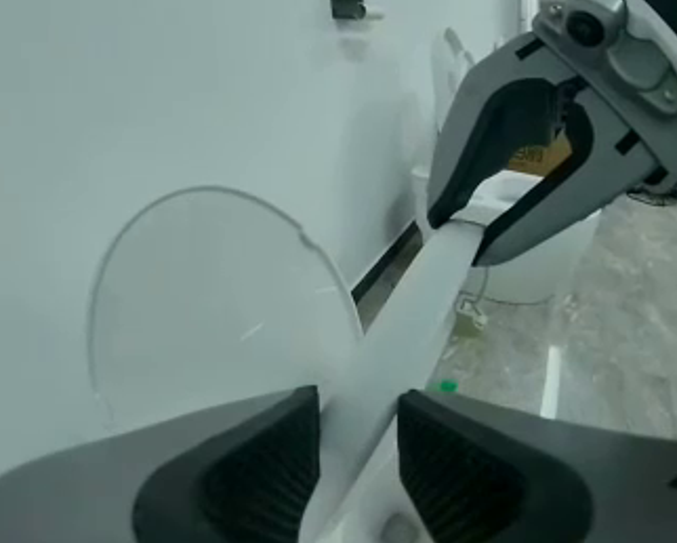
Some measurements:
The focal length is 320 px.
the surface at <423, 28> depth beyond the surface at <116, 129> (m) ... 0.70
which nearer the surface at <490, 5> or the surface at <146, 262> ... surface at <146, 262>
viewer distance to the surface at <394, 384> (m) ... 0.11
